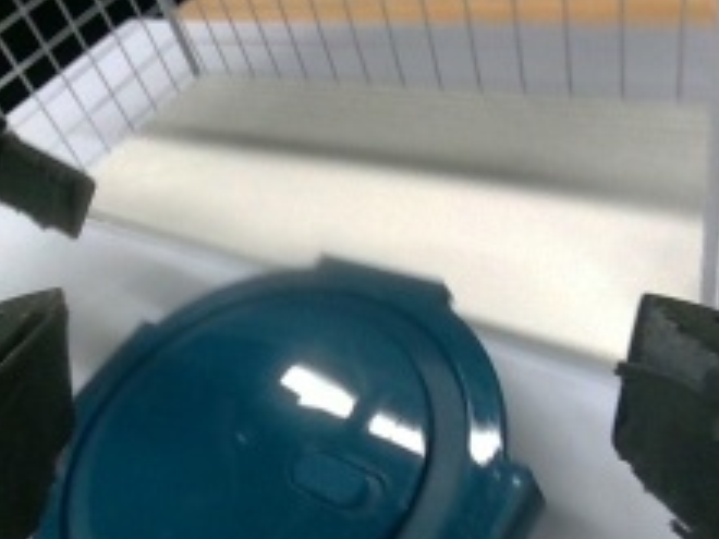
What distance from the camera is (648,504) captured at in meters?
0.235

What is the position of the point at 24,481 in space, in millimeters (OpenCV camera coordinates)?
(-38, 24, 76)

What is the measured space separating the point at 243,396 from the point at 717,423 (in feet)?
0.521

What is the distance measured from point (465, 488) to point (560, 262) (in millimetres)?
144

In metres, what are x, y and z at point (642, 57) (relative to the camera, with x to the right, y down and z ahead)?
(0.149, -0.113, 0.403)

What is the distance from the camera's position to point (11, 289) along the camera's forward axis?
42.9 cm

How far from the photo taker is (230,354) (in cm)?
23.3

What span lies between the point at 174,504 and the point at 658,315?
0.151 m

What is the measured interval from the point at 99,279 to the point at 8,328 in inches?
13.79

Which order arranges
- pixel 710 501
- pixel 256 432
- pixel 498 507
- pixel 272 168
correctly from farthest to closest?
pixel 272 168 > pixel 256 432 > pixel 498 507 > pixel 710 501

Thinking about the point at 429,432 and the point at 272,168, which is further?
the point at 272,168

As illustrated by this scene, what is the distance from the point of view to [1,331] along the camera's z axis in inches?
3.05

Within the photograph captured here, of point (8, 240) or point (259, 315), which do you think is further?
point (8, 240)

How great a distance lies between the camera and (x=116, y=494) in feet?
0.669

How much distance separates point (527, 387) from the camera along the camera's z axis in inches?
10.94

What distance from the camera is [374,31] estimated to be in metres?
0.535

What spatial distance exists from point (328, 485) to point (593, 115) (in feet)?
0.825

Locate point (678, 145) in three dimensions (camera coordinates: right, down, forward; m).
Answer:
(0.138, -0.054, 0.333)

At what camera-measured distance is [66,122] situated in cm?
58.8

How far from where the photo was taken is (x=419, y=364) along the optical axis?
0.211 meters

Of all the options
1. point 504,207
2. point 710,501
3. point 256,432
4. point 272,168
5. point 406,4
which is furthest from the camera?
point 406,4

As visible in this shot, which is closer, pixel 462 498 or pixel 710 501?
pixel 710 501

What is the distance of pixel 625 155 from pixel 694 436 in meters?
0.275
